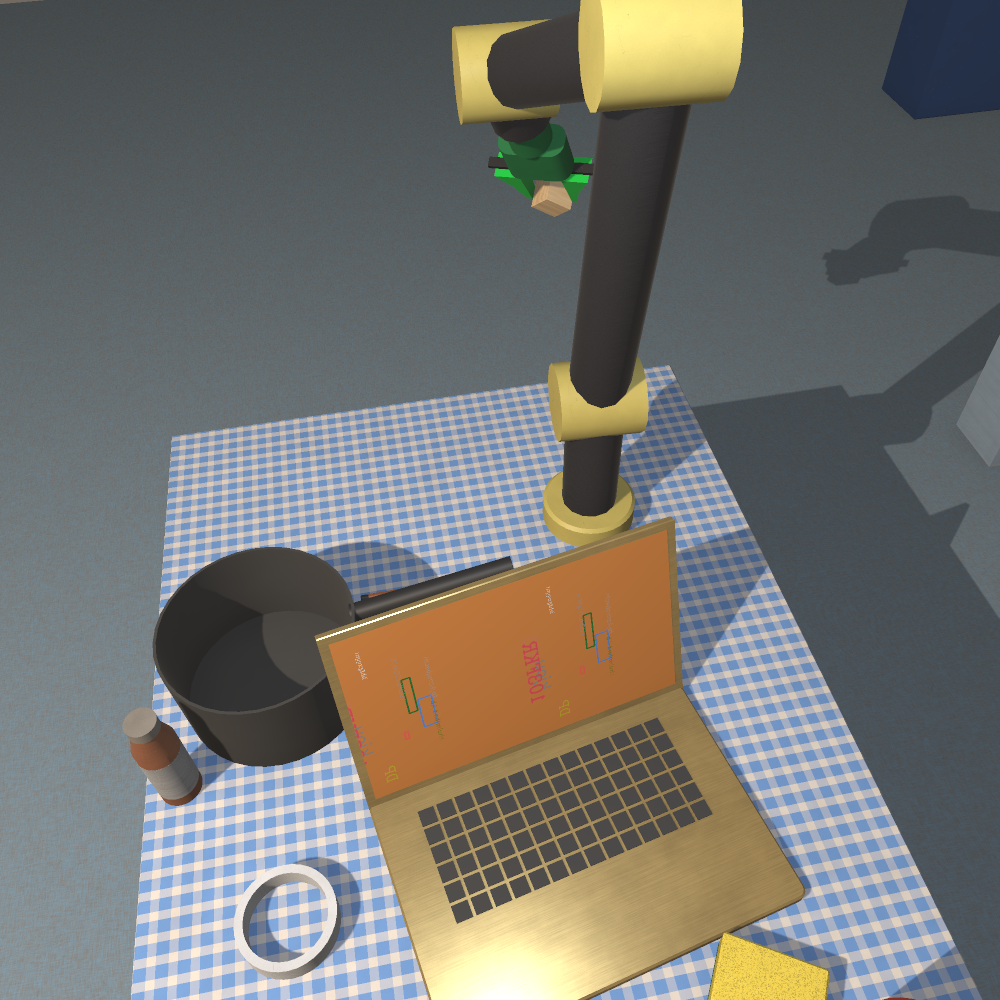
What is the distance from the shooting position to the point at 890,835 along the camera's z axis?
2.843 feet

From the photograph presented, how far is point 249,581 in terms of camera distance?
1.002m

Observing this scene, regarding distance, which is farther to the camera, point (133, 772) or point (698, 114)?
point (698, 114)

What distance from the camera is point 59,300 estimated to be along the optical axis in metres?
2.598

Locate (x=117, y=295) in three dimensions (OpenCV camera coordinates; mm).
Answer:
(-1104, -590, 2608)

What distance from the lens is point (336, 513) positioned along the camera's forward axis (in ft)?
3.790

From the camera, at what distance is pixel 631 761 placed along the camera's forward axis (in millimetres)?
909

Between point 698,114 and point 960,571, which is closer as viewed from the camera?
point 960,571

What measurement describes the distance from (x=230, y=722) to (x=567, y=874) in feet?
1.133

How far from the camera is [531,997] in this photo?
769 millimetres

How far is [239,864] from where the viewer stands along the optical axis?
2.826 ft

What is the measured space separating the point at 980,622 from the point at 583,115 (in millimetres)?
2313

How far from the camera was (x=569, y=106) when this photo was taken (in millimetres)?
3342

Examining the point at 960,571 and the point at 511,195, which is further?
the point at 511,195

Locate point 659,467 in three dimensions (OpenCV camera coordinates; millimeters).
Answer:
(211, -43, 1197)

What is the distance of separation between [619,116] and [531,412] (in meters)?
0.635

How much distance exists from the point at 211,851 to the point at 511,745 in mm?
306
